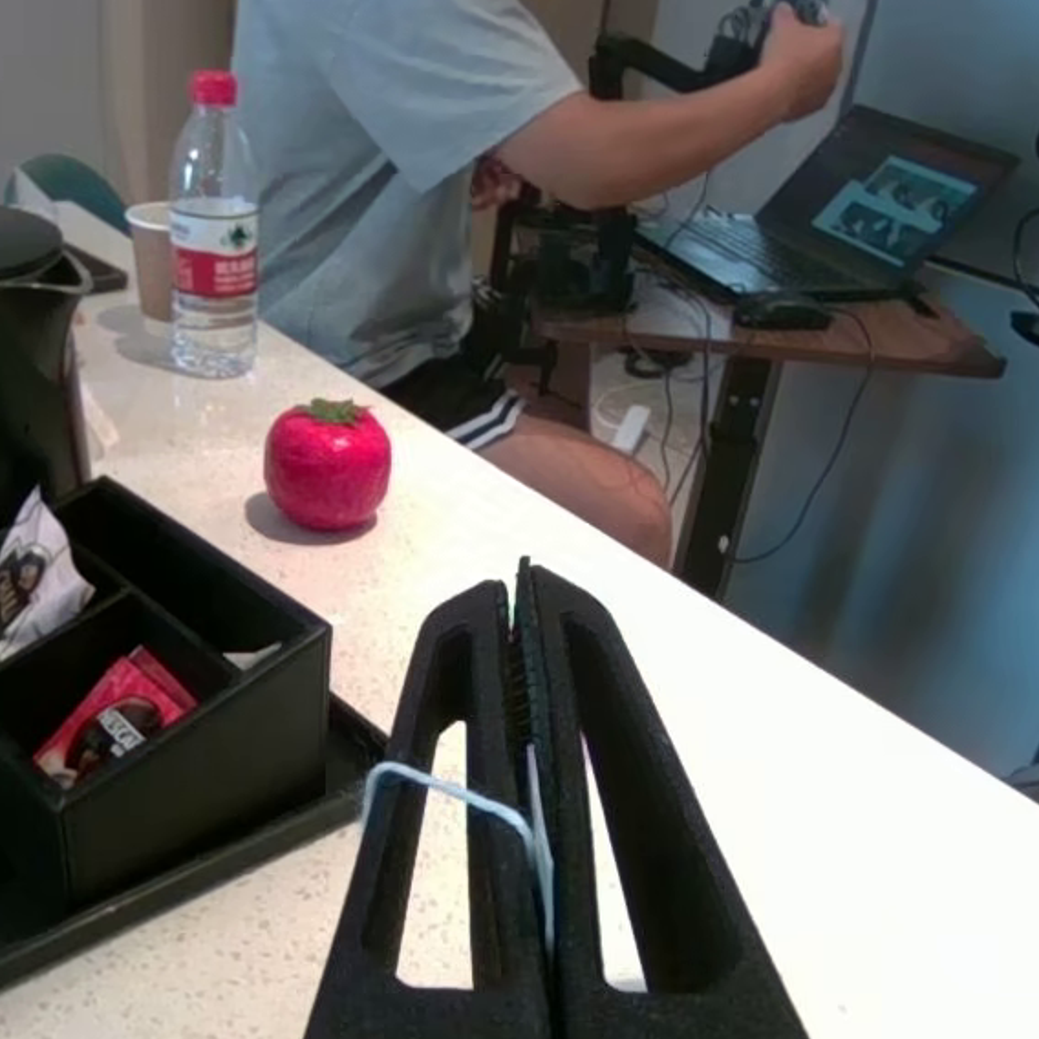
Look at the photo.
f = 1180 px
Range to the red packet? It's 18.2 in away.
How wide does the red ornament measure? Somewhere near 2.8 in.
